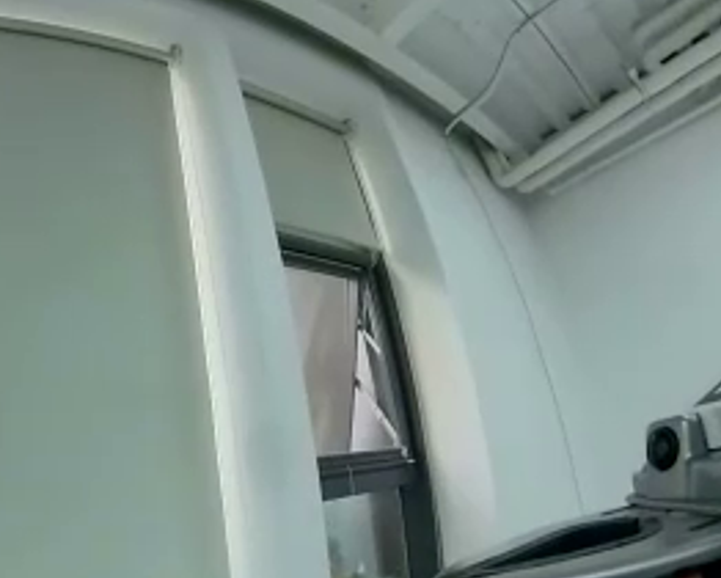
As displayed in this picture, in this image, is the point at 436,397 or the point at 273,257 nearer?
the point at 273,257

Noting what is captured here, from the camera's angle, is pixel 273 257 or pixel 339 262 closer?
pixel 273 257

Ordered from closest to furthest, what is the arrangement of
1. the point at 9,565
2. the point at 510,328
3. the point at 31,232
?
1. the point at 9,565
2. the point at 31,232
3. the point at 510,328

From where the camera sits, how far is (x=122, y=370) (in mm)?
748

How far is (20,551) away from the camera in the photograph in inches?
17.63

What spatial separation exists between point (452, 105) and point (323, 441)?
1.708 metres

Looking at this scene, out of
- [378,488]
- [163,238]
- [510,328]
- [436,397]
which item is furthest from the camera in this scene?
[510,328]

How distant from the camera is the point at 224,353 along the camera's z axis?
888 millimetres

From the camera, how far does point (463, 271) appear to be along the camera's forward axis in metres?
1.686

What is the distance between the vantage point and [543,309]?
7.440ft

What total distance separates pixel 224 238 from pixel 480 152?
2083mm

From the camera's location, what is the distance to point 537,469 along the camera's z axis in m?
1.587

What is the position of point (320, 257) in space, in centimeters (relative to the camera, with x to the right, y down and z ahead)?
(-13.5, -11.2, 151.4)

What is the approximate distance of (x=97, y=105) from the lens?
39.45 inches

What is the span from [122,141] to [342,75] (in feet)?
3.307

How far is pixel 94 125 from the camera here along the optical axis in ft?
3.170

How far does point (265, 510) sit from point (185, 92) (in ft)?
3.994

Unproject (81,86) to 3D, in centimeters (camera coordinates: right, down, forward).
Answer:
(-72.0, -63.3, 99.2)

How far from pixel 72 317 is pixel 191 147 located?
63.3cm

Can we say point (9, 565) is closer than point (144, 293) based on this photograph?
Yes

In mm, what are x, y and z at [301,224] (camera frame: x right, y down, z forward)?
(-184, -213, 1398)

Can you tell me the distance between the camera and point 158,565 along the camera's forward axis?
62.9 centimetres

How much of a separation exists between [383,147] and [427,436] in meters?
1.119
